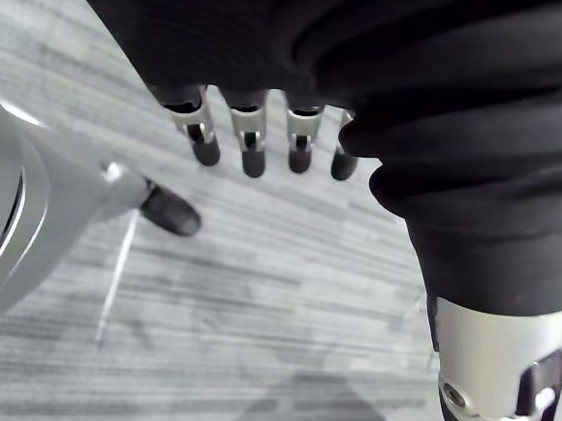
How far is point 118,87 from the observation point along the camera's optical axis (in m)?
0.541

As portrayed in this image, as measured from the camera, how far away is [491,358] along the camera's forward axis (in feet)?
0.246

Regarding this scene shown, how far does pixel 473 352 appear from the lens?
0.253 feet

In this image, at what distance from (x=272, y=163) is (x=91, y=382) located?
1.816 ft

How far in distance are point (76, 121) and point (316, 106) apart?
559 millimetres

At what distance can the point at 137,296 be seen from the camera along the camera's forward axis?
0.554m

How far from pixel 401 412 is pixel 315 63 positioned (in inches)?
44.23

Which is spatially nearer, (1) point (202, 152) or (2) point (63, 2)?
(1) point (202, 152)

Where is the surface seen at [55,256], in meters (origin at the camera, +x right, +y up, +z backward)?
(-0.136, -0.028, -0.177)

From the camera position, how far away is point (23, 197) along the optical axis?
0.421 feet

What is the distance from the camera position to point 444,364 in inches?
3.44

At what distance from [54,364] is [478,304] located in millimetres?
659

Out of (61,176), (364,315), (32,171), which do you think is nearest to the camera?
(32,171)

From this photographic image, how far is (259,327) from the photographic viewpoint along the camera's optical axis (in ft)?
2.189

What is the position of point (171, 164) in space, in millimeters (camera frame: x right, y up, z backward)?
(-215, 91, -580)

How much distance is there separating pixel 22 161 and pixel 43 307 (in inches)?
19.76

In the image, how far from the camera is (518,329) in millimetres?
66

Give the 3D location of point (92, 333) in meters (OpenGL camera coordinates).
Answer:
(-0.340, -0.222, -0.521)

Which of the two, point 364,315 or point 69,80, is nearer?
point 69,80

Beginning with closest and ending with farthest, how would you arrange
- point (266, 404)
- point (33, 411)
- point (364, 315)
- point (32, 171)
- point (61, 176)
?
point (32, 171) < point (61, 176) < point (33, 411) < point (266, 404) < point (364, 315)

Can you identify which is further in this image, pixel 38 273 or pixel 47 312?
pixel 47 312

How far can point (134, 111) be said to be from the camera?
551 millimetres

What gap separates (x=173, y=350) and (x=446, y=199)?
25.59 inches
